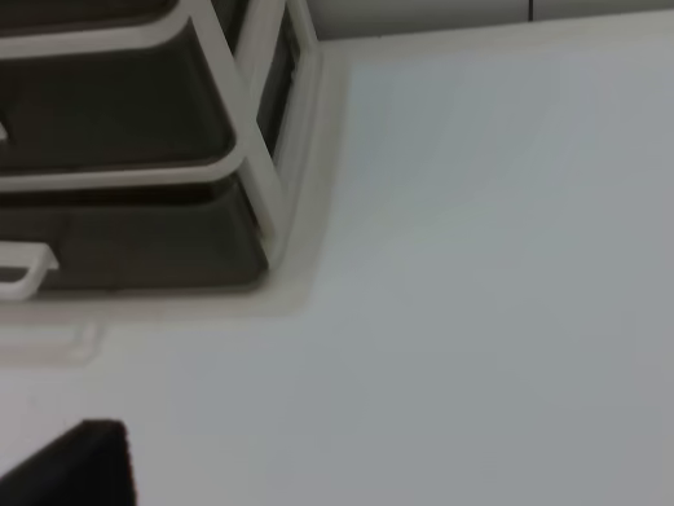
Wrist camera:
> Forward gap along the gripper's axis between gripper tips and the bottom drawer at (x=144, y=250)?
[1] 33.6 cm [2] 49.1 cm
1
> What's the lateral misalignment of the bottom drawer at (x=144, y=250) relative to the jaws?
[1] right by 15.3 cm [2] left by 15.3 cm
2
